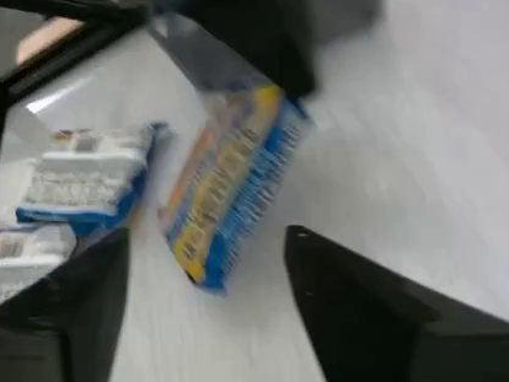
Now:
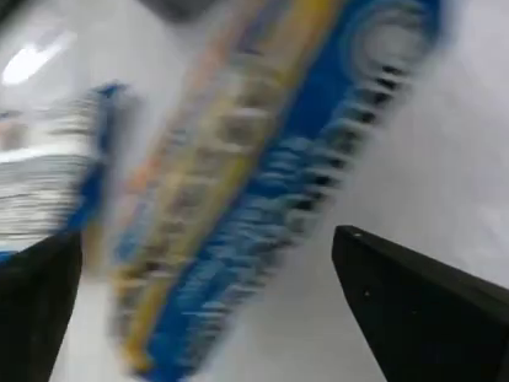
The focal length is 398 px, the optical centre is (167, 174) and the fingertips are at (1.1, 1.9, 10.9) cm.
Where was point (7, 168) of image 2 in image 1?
[83, 163]
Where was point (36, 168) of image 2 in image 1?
[105, 165]
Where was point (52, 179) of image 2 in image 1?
[117, 173]
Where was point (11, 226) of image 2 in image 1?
[84, 199]
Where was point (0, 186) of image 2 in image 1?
[77, 173]
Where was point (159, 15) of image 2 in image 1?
[195, 85]
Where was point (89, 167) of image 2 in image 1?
[140, 169]
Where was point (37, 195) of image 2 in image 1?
[106, 182]
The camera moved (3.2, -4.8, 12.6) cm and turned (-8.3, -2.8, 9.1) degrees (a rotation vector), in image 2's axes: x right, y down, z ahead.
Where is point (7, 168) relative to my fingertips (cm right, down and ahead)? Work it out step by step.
Same point in image 1: (83, 163)
Lens distortion: small
Corrected for the turn = (83, 163) rotated by (8.3, 2.8, -9.1) degrees = (97, 117)
Parallax in x = 97 - 7 = 90 px
Pixels from centre = 97 - 167 = -70 px
Depth = (focal length * move right - pixels from centre * move ahead) / parallax = (398 * 3.2 - (-70) * 12.6) / 90 = (1273.6 - (-882)) / 90 = 2155.6 / 90 = 24.0 cm
Right of the camera = (x - centre x) * depth / focal length = (7 - 167) * 24.0 / 398 = -9.6 cm
Down from the camera = (y - centre y) * depth / focal length = (168 - 174) * 24.0 / 398 = -0.4 cm
Offset = (right, down, depth) - fingertips = (-9.6, -0.4, 24.0) - (1.1, 1.9, 10.9) = (-10.7, -2.3, 13.1) cm
Is that point where the fingertips would close? no
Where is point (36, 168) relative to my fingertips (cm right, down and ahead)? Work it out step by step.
Same point in image 1: (105, 165)
Lens distortion: small
Corrected for the turn = (105, 165) rotated by (8.3, 2.8, -9.1) degrees = (119, 116)
Parallax in x = 119 - 36 = 83 px
Pixels from centre = 119 - 167 = -48 px
Depth = (focal length * move right - pixels from centre * move ahead) / parallax = (398 * 3.2 - (-48) * 12.6) / 83 = (1273.6 - (-604.8)) / 83 = 1878.4 / 83 = 22.6 cm
Right of the camera = (x - centre x) * depth / focal length = (36 - 167) * 22.6 / 398 = -7.4 cm
Down from the camera = (y - centre y) * depth / focal length = (168 - 174) * 22.6 / 398 = -0.3 cm
Offset = (right, down, depth) - fingertips = (-7.4, -0.3, 22.6) - (1.1, 1.9, 10.9) = (-8.5, -2.2, 11.7) cm
Is that point where the fingertips would close? no
